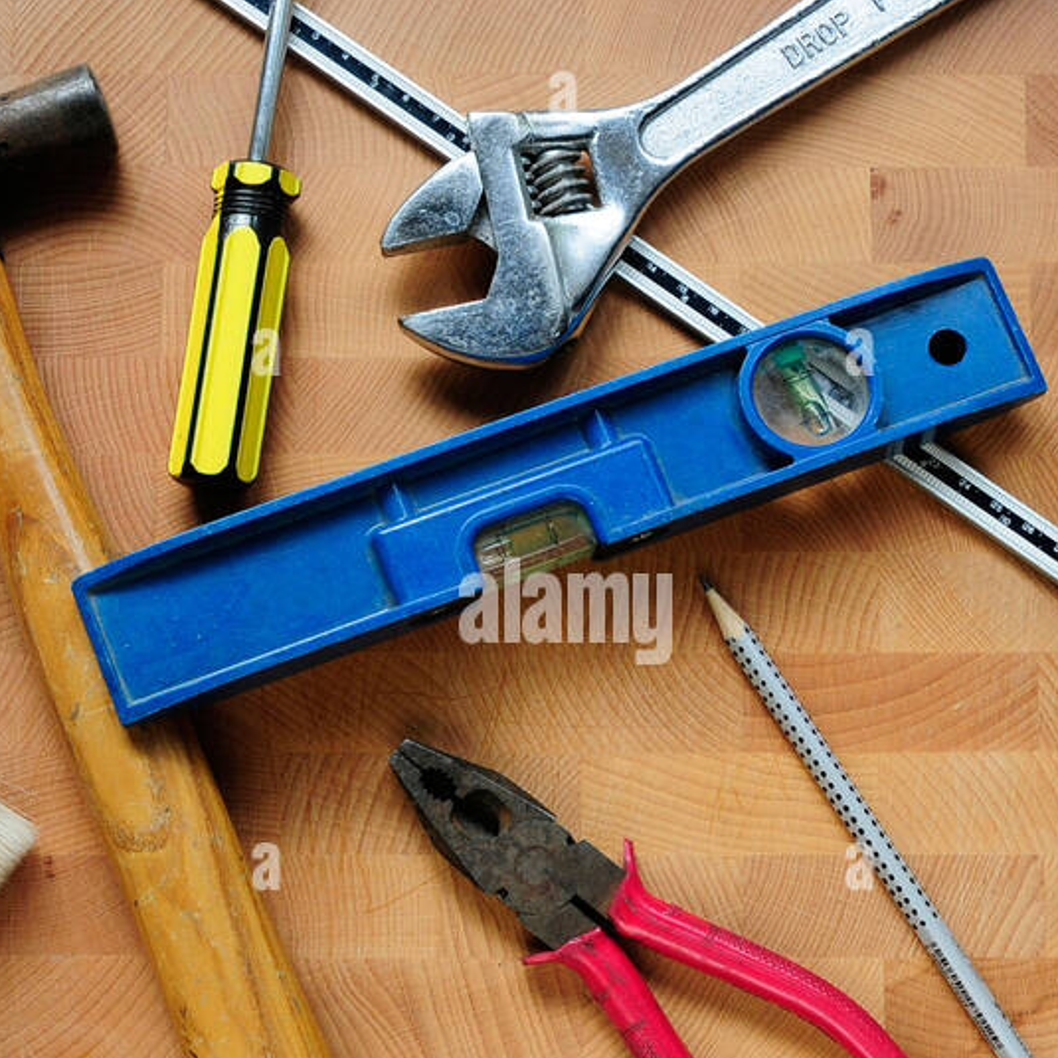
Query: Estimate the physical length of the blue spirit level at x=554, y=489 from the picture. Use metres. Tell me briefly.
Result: Roughly 0.257 meters at its longest.
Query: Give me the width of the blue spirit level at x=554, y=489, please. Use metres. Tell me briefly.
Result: 0.041 meters wide.
